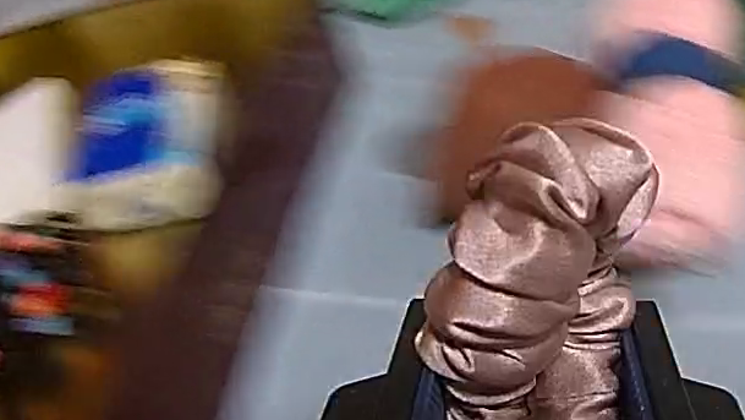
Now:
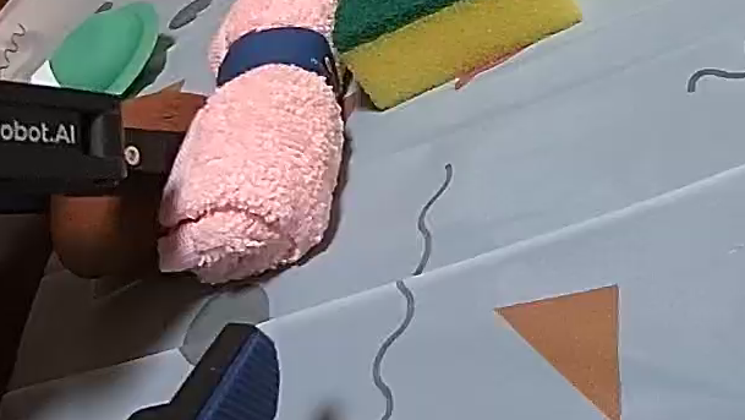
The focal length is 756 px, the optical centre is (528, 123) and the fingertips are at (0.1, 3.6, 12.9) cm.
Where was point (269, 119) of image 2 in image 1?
[721, 143]
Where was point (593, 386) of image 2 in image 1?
out of view
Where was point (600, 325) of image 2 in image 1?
out of view
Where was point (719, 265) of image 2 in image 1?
out of view
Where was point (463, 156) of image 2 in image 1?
out of view
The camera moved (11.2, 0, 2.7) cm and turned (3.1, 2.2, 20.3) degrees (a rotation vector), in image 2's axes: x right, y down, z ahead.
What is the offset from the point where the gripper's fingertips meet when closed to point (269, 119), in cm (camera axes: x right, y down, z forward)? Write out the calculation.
In image 1: (721, 143)
Lens distortion: small
With the camera's turn undone = (721, 143) rotated by (-3.1, -2.2, -20.3) degrees = (693, 120)
Shift in x = 693 - 269 = 424 px
Pixels from centre = 693 - 528 = 165 px
Depth = (focal length * move right - pixels from centre * move ahead) / shift = (756 * 11.2 - 165 * 2.7) / 424 = (8467.2 - 445.5) / 424 = 8021.7 / 424 = 18.9 cm
Right of the camera ~ -6.7 cm
Down from the camera ~ -0.1 cm
Offset = (right, down, depth) - fingertips = (-6.7, -0.1, 18.9) - (0.1, 3.6, 12.9) = (-6.8, -3.7, 6.0) cm
Would the fingertips close on that exact spot? no
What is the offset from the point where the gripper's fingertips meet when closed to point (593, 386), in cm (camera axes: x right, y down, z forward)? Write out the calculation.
In image 1: out of view, so can't triangulate
Depth by eye ~ 13.0 cm
Right of the camera ~ 1.2 cm
Down from the camera ~ 4.7 cm
Offset = (right, down, depth) - fingertips = (1.2, 4.7, 13.0) - (0.1, 3.6, 12.9) = (1.1, 1.1, 0.1) cm
Would the fingertips close on that exact spot? maybe
